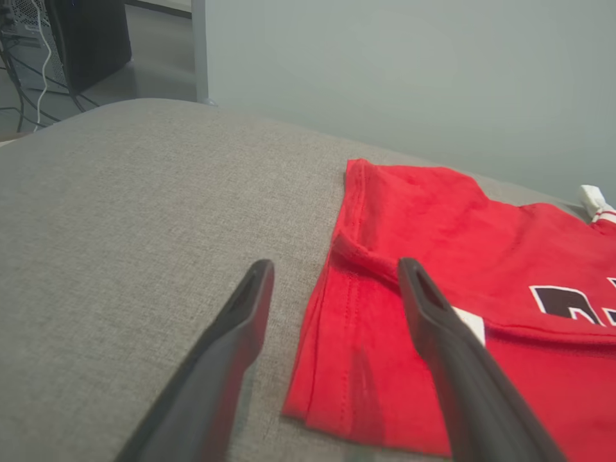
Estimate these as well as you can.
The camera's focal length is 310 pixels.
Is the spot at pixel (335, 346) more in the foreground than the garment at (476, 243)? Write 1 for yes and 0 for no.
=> 1
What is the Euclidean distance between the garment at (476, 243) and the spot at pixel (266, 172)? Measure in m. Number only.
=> 0.176
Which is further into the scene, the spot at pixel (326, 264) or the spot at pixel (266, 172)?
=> spot at pixel (266, 172)
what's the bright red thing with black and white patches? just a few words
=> a folded piece of red fabric
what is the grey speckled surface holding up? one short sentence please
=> the red cloth is lying on the grey surface.
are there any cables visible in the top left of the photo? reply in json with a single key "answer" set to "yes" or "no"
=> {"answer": "yes"}
